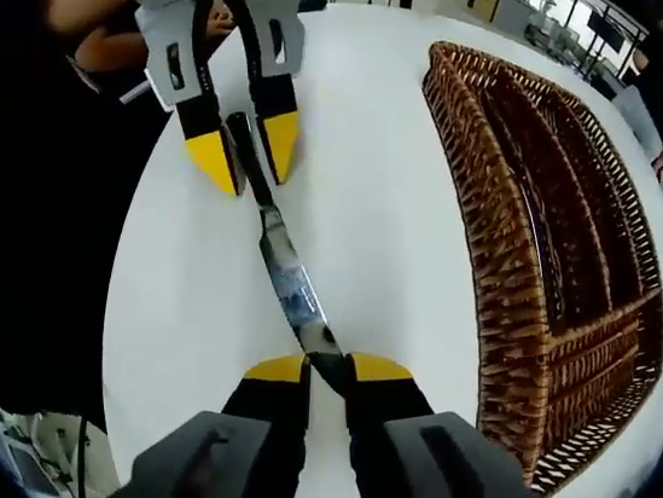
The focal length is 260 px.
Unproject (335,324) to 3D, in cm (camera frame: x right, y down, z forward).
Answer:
(0.2, 3.8, 12.6)

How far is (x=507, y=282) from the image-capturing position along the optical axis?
107 millimetres

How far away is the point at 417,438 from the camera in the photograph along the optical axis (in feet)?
0.162

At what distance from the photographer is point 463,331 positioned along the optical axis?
12.8cm

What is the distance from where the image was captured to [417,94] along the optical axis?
204 mm

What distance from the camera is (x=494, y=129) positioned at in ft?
0.594

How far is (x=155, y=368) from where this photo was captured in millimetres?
106

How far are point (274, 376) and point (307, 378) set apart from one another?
14 millimetres

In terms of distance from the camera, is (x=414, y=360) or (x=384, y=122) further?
(x=384, y=122)

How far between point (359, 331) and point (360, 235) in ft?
0.178

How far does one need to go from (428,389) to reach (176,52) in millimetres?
223

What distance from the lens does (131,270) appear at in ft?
0.432

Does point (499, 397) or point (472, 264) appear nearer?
point (499, 397)

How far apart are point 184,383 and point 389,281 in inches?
4.98

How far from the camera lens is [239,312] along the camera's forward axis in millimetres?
124

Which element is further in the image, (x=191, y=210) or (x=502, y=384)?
(x=191, y=210)

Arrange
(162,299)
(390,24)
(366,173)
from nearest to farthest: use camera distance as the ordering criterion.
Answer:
(162,299)
(366,173)
(390,24)

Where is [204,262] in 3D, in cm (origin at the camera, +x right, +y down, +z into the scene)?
(-7.3, 0.8, 13.4)

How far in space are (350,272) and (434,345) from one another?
0.062 meters

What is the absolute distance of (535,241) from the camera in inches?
5.58

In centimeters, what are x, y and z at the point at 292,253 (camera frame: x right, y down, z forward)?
(-2.1, 0.2, 13.9)

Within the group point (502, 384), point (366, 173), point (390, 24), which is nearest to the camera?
point (502, 384)

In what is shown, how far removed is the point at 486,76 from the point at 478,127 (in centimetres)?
14.3
